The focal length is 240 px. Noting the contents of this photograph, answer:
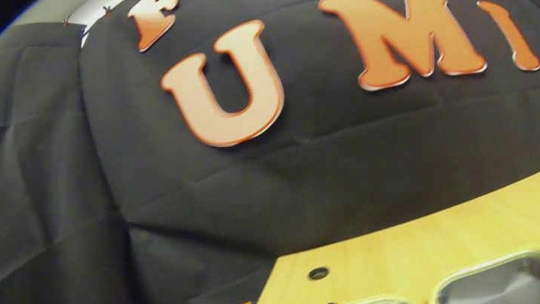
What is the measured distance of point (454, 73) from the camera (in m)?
0.437

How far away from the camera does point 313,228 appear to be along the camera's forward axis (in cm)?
61.4

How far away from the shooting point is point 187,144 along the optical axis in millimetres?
622

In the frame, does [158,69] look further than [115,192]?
No

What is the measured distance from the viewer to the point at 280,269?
582mm

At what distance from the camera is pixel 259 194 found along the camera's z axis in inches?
24.30

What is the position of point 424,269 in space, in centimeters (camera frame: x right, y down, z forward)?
(30.6, 24.5, 34.4)

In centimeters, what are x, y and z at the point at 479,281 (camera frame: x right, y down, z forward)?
(30.2, 18.6, 19.2)

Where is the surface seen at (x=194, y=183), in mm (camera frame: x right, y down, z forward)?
(-214, 91, 645)

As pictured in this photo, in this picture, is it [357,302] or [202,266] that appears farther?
[202,266]

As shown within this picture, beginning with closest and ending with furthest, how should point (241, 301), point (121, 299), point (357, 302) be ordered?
point (357, 302) → point (121, 299) → point (241, 301)

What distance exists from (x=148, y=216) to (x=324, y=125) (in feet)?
1.978

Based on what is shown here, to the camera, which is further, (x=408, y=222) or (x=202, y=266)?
(x=202, y=266)

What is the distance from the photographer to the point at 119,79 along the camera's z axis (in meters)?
0.620

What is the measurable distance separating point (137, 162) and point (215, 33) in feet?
1.567

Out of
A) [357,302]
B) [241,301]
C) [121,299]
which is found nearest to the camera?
[357,302]

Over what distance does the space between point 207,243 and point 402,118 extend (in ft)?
2.202

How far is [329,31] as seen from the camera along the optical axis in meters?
0.484

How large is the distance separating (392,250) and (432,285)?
0.582 feet

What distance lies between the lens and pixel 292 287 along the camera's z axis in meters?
0.464

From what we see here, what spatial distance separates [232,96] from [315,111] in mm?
200

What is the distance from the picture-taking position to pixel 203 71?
1.859 ft

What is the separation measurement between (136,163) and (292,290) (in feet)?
2.001
